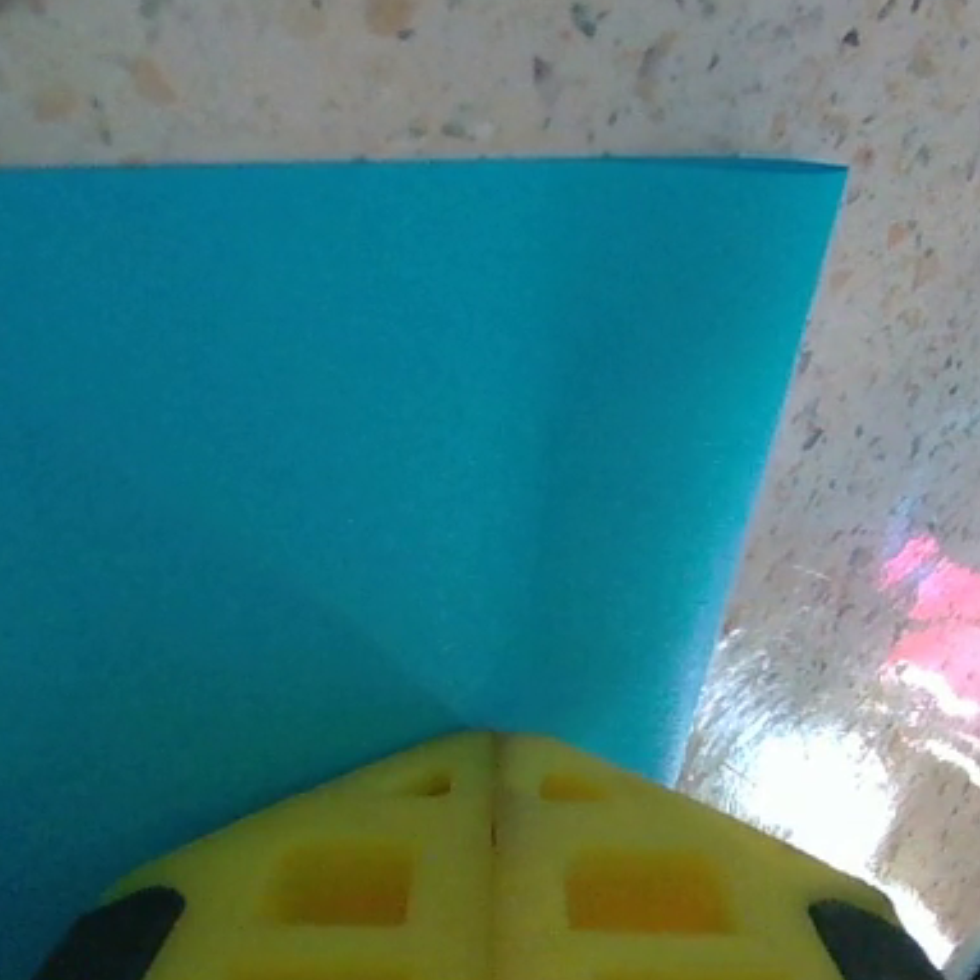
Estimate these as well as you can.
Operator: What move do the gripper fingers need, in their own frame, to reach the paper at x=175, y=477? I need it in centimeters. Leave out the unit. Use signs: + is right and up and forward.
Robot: [-1.9, 4.3, -1.7]
